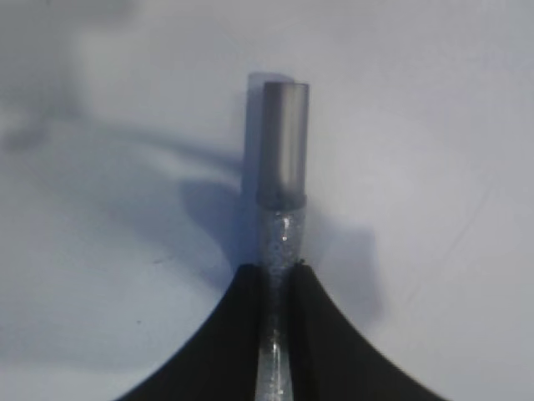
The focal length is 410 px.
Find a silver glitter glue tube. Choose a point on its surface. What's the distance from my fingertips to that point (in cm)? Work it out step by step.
Where the fingertips would meet: at (275, 295), depth ≈ 12.0 cm
Silver glitter glue tube: at (284, 133), depth ≈ 11.1 cm
Forward = object depth − fingertip depth = 11.1 − 12.0 = -0.9 cm
Right of the fingertips ≈ 0.2 cm
Down from the fingertips ≈ -4.6 cm
Straight-line distance = √(forward² + right² + down²) = √((-0.9)² + 0.2² + (-4.6)²) = 4.7 cm
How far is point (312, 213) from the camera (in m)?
0.118
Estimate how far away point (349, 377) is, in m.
0.068
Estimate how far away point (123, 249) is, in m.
0.115
